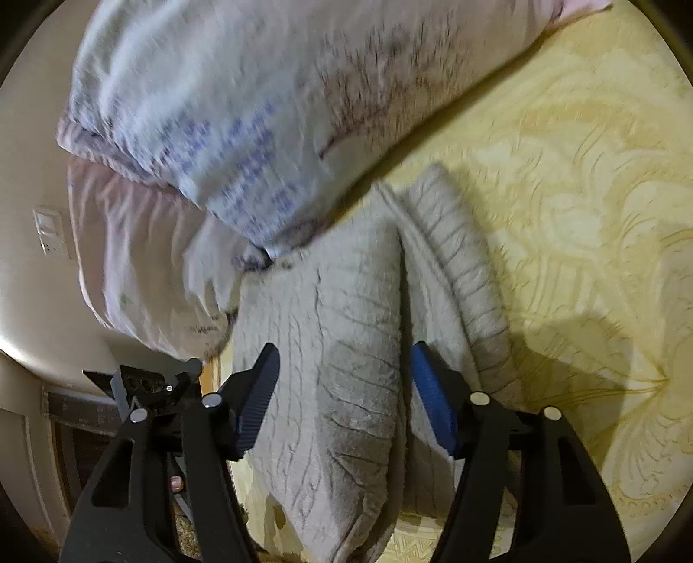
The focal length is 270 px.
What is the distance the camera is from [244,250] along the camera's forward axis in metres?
0.314

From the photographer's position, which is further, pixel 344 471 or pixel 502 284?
pixel 502 284

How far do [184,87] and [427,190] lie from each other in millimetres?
189

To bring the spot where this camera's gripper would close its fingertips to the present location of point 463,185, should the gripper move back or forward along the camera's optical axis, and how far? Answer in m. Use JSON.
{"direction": "forward", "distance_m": 0.026}

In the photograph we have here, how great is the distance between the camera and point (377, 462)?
0.108 metres

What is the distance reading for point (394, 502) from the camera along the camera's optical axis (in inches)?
4.07

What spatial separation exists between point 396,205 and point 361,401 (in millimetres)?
117

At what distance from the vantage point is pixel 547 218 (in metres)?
0.110

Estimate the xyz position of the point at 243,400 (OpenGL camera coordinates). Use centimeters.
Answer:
(-3.4, -3.8, -7.7)

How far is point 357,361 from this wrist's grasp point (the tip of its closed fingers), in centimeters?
1.0

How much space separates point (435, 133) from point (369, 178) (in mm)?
75

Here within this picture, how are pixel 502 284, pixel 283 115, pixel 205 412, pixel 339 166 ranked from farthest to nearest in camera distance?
pixel 339 166, pixel 283 115, pixel 502 284, pixel 205 412

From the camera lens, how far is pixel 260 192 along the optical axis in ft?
0.698

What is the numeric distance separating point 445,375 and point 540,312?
0.224ft

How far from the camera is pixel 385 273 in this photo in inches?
5.85

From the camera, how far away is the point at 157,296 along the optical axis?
33.8 cm

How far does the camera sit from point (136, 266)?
28.6 centimetres

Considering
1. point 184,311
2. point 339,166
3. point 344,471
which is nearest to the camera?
point 344,471

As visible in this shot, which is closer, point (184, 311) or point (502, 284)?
point (502, 284)

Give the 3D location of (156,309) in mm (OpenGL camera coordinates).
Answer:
(-307, -40, -351)

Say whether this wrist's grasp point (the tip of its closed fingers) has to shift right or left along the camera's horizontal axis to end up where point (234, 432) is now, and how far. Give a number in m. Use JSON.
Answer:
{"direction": "left", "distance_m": 0.035}

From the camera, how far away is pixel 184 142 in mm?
169

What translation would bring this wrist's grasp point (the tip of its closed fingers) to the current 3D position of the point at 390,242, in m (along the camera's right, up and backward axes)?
(0.025, 0.061, -0.025)

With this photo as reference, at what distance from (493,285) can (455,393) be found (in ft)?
0.225

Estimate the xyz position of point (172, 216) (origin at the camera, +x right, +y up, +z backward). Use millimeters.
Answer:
(-212, 84, -269)

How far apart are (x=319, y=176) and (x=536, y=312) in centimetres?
17.9

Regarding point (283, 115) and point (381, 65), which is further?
point (283, 115)
